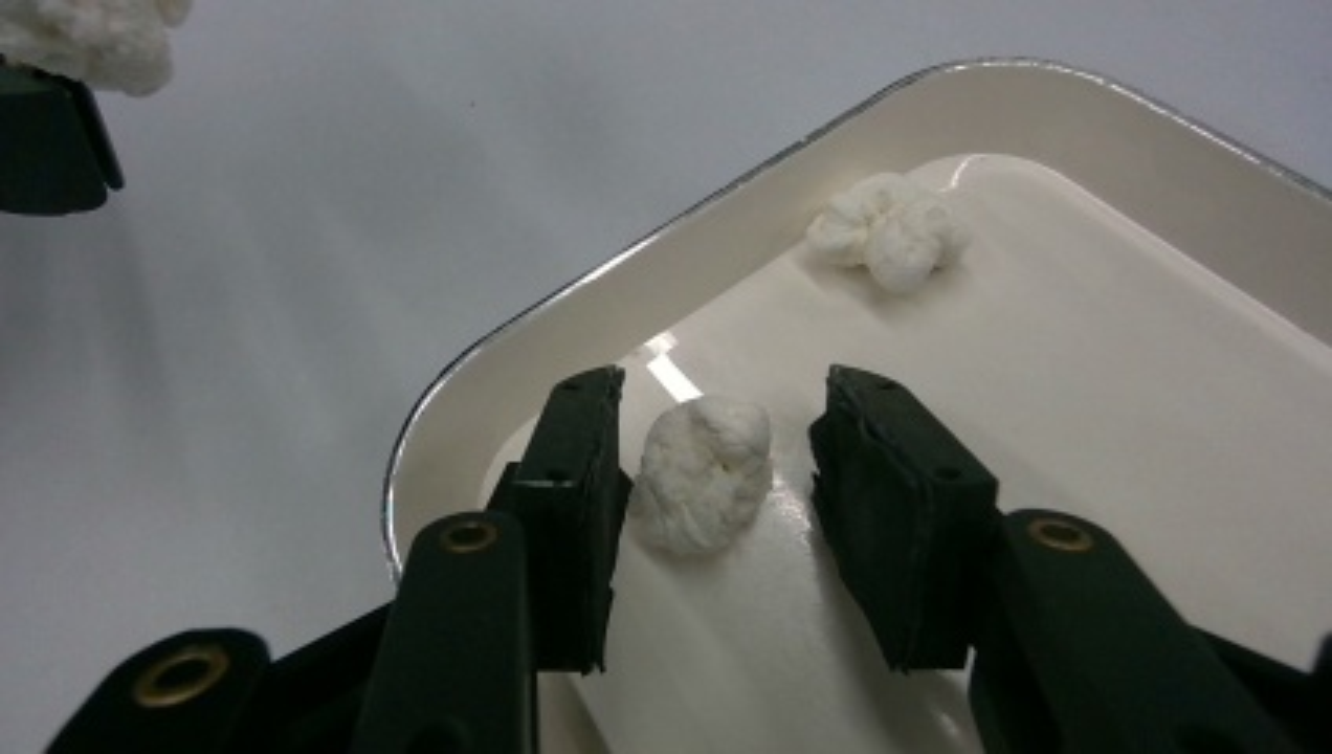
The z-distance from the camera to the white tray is 118 mm.
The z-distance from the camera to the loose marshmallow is 106 mm.
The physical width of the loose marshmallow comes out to 21 mm.
